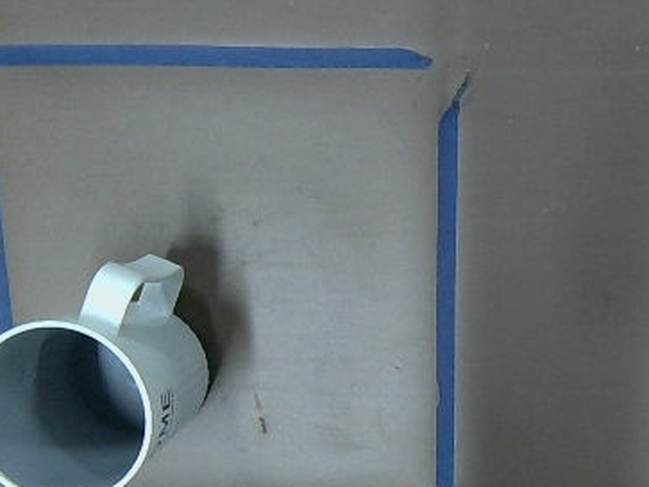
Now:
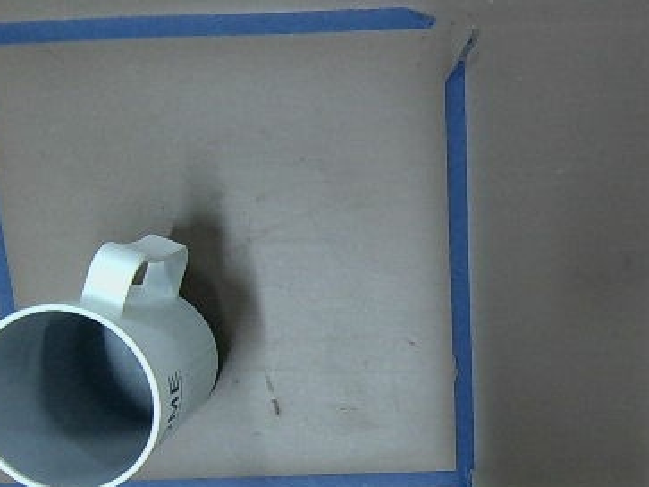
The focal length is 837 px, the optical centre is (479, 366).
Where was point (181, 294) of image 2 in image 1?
[175, 313]
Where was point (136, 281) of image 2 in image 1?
[133, 300]
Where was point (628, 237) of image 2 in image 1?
[609, 275]
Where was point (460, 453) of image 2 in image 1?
[440, 476]
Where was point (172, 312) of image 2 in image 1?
[166, 330]
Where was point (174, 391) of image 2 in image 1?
[165, 407]
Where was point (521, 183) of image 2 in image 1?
[508, 220]
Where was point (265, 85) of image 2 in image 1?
[266, 116]
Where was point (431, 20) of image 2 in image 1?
[428, 61]
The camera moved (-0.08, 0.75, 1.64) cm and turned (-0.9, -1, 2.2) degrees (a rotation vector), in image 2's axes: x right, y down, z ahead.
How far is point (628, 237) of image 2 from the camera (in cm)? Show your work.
Match in image 1: (609, 275)
Lens distortion: small
Corrected for the turn = (609, 275) rotated by (0.9, 1, -2.2) degrees = (620, 256)
Parallax in y = 256 − 237 = 19 px
Pixels from centre = 256 − 366 = -110 px
Depth = (focal length × move down − pixels from centre × move ahead) ÷ parallax = (837 × 0.75 − (-110) × 1.64) ÷ 19 = (627.75 − (-180.4)) ÷ 19 = 808.15 ÷ 19 = 42.5 cm
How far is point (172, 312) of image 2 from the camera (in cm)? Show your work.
Match in image 1: (166, 330)
Lens distortion: small
Corrected for the turn = (166, 330) rotated by (0.9, 1, -2.2) degrees = (181, 329)
Parallax in y = 329 − 312 = 17 px
Pixels from centre = 329 − 366 = -37 px
Depth = (focal length × move down − pixels from centre × move ahead) ÷ parallax = (837 × 0.75 − (-37) × 1.64) ÷ 17 = (627.75 − (-60.68)) ÷ 17 = 688.43 ÷ 17 = 40.5 cm
